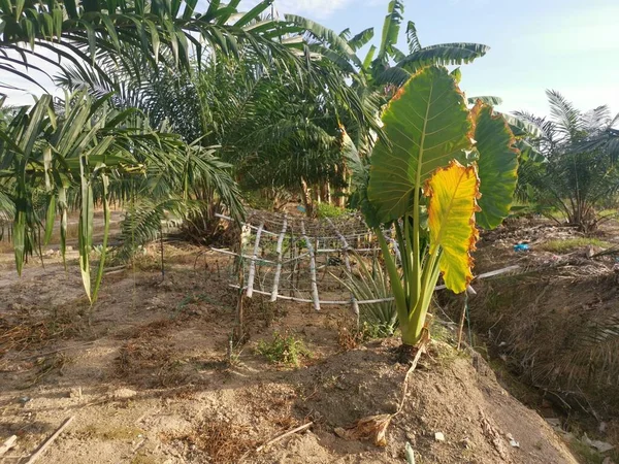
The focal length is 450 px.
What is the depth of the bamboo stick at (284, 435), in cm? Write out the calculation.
Edge pixels: (255, 450), (313, 422)
Physical span ≈ 36.2 cm
Span in the image = √((313 − 255)² + (450 − 422)²) = 64 px
Distance from the camera = focal length × physical span ÷ span in the image = 450 × 36.2 ÷ 64 = 254.5 cm
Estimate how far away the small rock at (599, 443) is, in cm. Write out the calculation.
Edge pixels: (582, 436), (613, 448)
Physical span ≈ 26.3 cm
Span in the image = √((613 − 582)² + (448 − 436)²) = 33 px
Distance from the camera = focal length × physical span ÷ span in the image = 450 × 26.3 ÷ 33 = 358.6 cm
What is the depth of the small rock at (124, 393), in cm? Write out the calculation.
Edge pixels: (111, 394), (137, 392)
Physical span ≈ 16.2 cm
Span in the image = √((137 − 111)² + (394 − 392)²) = 26 px
Distance from the camera = focal length × physical span ÷ span in the image = 450 × 16.2 ÷ 26 = 280.4 cm
